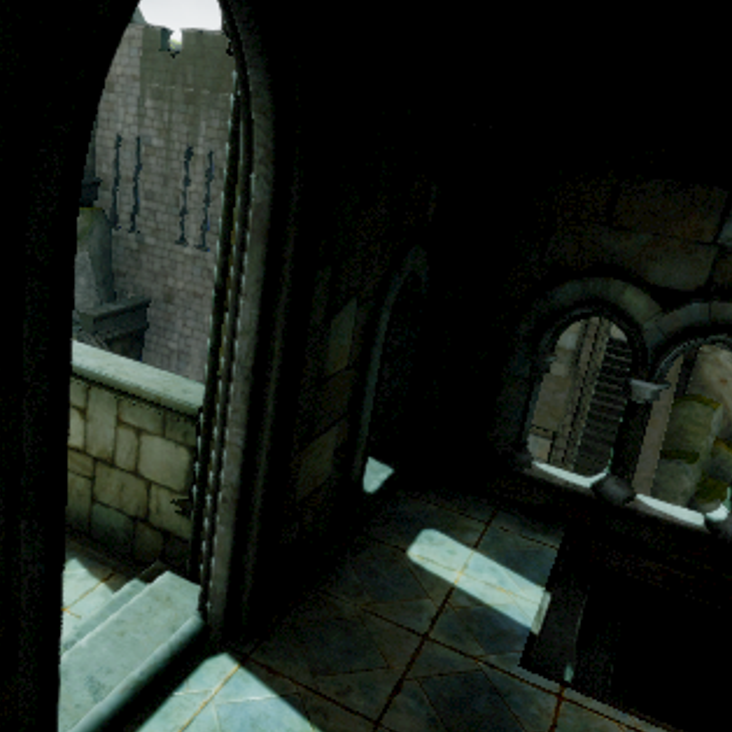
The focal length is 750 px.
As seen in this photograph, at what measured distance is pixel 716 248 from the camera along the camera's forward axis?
6.45 metres

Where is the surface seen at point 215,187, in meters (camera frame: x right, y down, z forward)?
(-5.40, -6.36, 25.54)

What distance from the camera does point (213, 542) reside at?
196 inches

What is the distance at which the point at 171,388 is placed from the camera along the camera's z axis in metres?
5.88

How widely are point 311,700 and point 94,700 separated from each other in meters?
1.33

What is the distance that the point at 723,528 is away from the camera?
697 centimetres

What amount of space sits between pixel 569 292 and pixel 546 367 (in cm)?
76

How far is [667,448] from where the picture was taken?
24.8 m

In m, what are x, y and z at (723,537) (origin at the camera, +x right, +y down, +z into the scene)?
(3.04, 1.45, 6.97)

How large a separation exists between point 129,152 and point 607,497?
2403cm

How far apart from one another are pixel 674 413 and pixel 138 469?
22.1 metres

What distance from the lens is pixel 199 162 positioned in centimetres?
2553

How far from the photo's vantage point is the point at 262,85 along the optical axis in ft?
12.2

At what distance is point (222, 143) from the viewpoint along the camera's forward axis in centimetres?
2500

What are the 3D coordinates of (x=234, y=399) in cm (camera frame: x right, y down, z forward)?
(-82, 19, 449)

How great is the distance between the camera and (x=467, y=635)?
567 centimetres

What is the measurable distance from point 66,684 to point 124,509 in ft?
6.21
